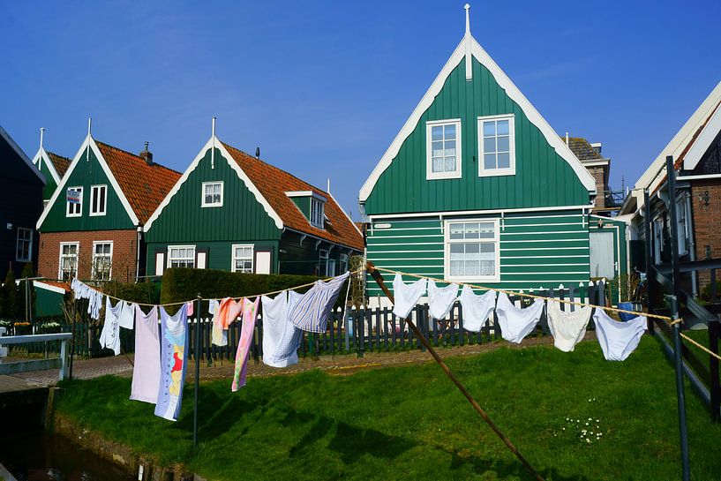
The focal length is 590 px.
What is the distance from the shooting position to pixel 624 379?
9.04m

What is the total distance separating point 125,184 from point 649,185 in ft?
77.1

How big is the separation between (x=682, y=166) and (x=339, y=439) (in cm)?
1356

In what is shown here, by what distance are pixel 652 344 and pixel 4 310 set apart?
78.8 ft

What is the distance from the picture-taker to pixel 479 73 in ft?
60.1

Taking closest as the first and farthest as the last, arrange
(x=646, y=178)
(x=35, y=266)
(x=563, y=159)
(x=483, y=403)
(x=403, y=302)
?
(x=403, y=302) < (x=483, y=403) < (x=563, y=159) < (x=646, y=178) < (x=35, y=266)

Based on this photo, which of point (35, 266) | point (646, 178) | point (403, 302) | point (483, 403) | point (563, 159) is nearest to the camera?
point (403, 302)

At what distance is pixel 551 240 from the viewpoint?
17781mm

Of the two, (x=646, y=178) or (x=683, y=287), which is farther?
(x=646, y=178)

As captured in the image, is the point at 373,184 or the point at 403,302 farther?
the point at 373,184

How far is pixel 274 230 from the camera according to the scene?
25.8m

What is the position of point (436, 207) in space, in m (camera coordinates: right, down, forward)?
(2.40, -1.03, 18.66)

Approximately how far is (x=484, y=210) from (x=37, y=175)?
2478 centimetres

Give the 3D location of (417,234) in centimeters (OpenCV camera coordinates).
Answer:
(185, -20, 1902)

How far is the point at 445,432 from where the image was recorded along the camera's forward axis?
27.2 ft

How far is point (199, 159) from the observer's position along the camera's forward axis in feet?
88.6

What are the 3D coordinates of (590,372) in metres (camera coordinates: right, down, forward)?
(3.70, 2.13, 9.48)

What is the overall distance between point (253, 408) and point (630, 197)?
20.3 metres

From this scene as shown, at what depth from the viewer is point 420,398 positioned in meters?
9.61

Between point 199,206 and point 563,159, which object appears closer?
point 563,159

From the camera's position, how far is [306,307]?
786 centimetres

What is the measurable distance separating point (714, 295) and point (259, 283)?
15137 millimetres

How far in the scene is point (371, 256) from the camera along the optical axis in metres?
19.9
